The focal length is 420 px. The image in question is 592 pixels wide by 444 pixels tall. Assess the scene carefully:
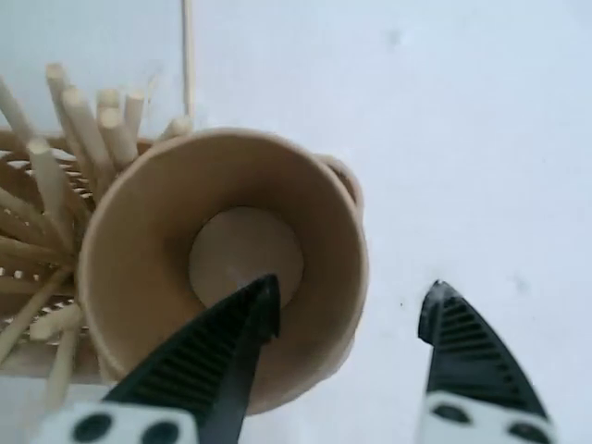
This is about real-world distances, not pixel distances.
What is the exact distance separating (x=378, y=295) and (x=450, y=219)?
0.076m

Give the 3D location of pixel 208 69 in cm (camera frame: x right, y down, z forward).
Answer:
(-6.8, -10.6, 29.2)

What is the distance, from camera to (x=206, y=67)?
0.957 ft

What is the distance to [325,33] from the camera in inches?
11.98

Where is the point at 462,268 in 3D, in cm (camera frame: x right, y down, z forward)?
(11.2, 3.3, 29.8)

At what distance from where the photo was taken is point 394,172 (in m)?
0.300

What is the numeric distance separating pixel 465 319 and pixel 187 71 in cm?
25.5

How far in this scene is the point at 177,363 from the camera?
0.091 m

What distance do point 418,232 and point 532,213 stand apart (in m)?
0.089

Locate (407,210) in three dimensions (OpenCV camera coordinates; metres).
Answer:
(0.073, -0.009, 0.298)

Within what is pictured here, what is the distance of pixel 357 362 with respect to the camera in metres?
0.282

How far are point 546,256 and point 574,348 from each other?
6.8cm

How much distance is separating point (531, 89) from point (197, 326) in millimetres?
320

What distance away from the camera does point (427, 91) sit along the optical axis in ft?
1.013

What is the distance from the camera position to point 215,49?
294mm

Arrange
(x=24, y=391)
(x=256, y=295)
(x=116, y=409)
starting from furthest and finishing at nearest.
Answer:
1. (x=24, y=391)
2. (x=256, y=295)
3. (x=116, y=409)

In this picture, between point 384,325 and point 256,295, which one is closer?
point 256,295

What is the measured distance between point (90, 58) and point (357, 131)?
18.9cm

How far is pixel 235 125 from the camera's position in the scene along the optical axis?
0.952ft

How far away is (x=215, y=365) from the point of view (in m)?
0.092

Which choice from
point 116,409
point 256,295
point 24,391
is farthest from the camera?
point 24,391
